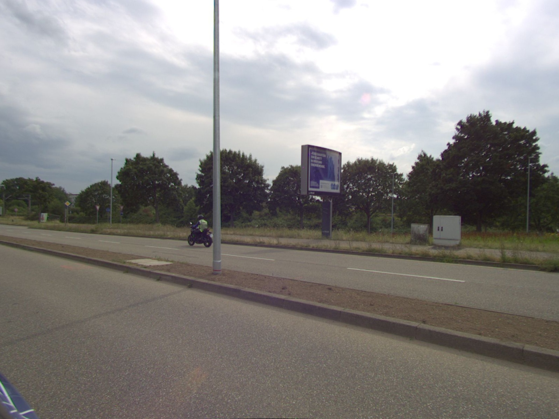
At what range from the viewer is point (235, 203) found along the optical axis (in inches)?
1994

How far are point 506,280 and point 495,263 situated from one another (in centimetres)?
346

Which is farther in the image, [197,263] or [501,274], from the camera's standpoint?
[197,263]

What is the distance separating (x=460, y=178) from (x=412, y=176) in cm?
2297

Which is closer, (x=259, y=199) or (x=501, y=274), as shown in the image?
(x=501, y=274)

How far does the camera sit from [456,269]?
10.4 meters

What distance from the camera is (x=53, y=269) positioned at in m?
9.65

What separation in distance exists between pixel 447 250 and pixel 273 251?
293 inches

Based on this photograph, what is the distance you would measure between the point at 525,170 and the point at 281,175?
31.8 m

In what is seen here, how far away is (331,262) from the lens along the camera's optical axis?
466 inches

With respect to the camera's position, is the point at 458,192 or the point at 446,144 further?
the point at 446,144

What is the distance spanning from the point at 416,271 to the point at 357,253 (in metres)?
4.88

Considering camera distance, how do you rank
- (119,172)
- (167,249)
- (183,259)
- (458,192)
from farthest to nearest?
(119,172), (458,192), (167,249), (183,259)

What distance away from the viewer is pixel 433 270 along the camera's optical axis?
10166mm

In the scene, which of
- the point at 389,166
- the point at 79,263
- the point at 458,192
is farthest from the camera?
the point at 389,166

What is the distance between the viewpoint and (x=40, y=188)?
58897 millimetres

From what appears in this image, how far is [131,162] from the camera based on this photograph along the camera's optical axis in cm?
5356

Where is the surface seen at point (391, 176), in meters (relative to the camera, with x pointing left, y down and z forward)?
(-18.51, -5.29, 57.70)

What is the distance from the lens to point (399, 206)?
57.1 metres

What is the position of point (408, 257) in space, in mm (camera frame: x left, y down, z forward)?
(-4841, 1763, 13191)

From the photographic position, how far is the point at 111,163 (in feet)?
143

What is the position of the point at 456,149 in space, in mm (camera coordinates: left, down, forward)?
(-21877, -7128, 43295)

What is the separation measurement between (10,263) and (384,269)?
38.7 feet
